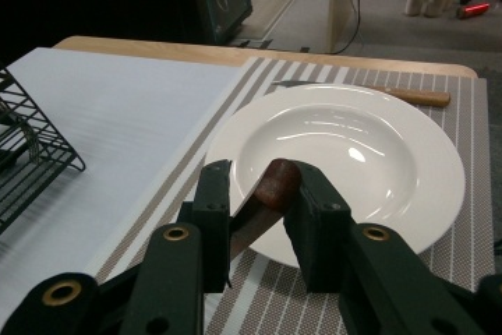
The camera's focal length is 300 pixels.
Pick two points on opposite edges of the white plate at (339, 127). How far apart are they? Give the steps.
Actual span ~ 21.2 cm
Opposite edges: (218, 133), (463, 185)
Span in pixels = sqrt((463 - 218)**2 + (185 - 133)**2) = 250 px
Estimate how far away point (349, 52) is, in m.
1.713
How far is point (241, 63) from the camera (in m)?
0.497
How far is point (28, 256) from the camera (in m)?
0.291
